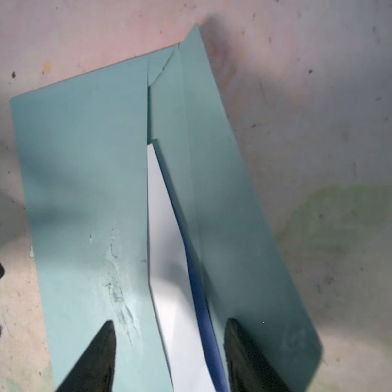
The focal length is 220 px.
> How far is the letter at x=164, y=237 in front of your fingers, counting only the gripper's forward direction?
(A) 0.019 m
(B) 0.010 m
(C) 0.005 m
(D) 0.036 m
D
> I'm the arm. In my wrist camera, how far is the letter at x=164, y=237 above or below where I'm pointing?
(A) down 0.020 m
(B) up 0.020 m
B
